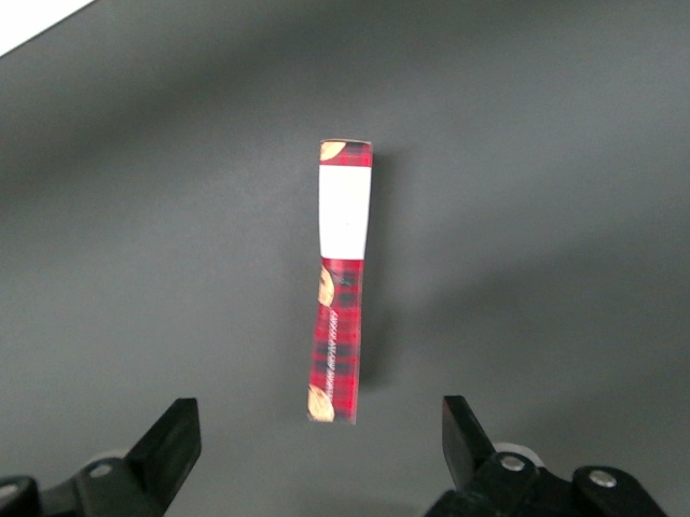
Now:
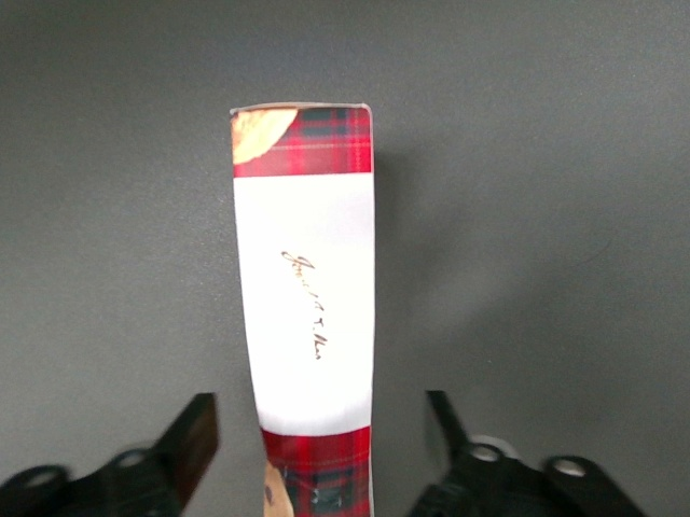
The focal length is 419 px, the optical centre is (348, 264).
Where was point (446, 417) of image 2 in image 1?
on the gripper
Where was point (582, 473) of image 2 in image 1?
on the gripper
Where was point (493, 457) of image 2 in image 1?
on the gripper
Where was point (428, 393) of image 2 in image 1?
on the gripper
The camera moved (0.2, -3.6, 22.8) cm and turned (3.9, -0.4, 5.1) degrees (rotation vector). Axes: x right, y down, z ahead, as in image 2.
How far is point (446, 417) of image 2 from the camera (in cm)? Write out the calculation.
Match in image 1: it moves with the camera, so can't triangulate
Depth by eye ≈ 12.7 cm
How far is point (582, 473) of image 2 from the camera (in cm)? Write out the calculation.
Match in image 1: it moves with the camera, so can't triangulate
Depth by eye ≈ 9.5 cm
